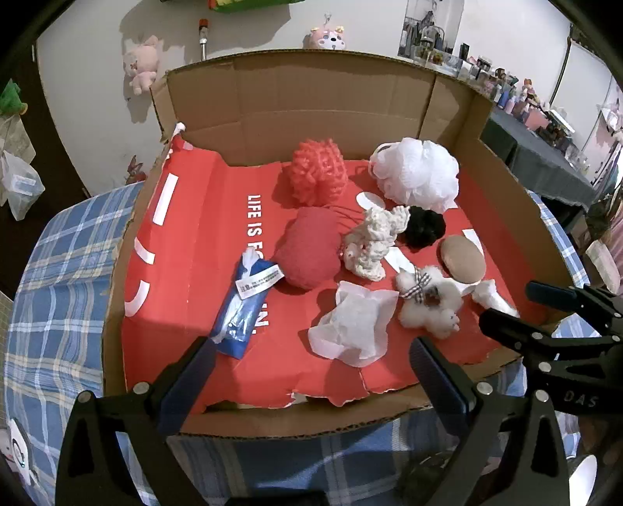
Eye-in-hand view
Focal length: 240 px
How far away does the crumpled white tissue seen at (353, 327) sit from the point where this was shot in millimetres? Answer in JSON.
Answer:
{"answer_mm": 150}
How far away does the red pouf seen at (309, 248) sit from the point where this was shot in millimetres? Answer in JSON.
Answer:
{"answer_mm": 166}
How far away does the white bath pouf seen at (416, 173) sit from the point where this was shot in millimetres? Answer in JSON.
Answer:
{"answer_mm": 195}
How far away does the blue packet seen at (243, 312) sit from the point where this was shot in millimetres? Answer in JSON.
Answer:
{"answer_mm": 155}
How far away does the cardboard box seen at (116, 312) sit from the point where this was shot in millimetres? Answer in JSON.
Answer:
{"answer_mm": 102}
